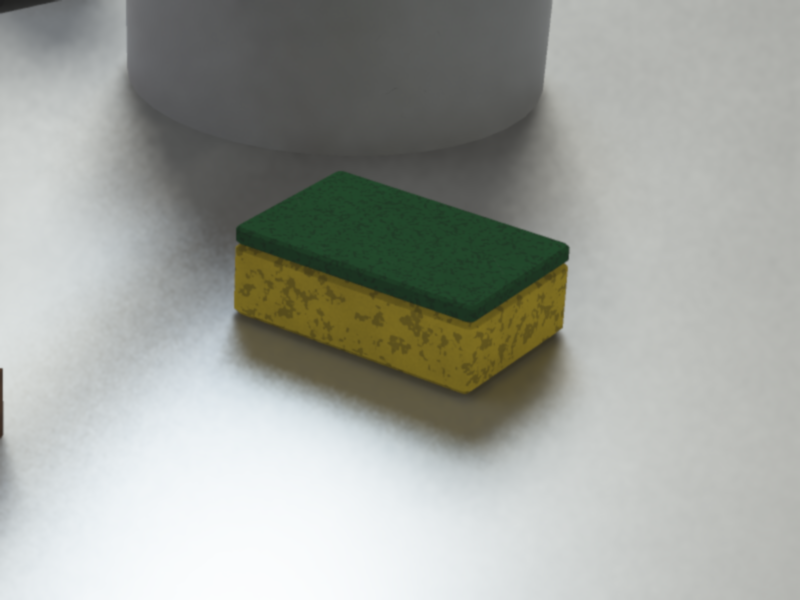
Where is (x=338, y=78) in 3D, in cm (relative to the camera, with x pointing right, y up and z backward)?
(-2.3, 8.1, -107.4)

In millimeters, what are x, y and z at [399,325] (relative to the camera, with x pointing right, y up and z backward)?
(0, -8, -929)

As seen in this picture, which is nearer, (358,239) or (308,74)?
(358,239)

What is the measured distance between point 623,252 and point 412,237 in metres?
0.104

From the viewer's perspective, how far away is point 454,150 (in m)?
1.099

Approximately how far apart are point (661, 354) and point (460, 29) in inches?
7.08

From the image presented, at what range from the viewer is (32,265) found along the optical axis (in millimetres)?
993

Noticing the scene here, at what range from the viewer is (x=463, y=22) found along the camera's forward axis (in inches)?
42.46

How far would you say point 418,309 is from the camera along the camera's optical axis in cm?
92.4

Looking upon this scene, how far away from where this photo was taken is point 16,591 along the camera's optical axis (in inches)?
31.91

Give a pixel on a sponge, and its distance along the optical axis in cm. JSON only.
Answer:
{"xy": [401, 280], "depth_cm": 92.5}

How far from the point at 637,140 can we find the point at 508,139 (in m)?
0.050

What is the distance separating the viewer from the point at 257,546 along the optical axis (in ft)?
2.750

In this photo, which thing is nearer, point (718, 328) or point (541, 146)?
point (718, 328)

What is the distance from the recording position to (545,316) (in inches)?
37.55

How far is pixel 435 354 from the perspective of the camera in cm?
92.5

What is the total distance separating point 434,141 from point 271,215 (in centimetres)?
14.7

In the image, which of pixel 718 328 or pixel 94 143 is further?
pixel 94 143
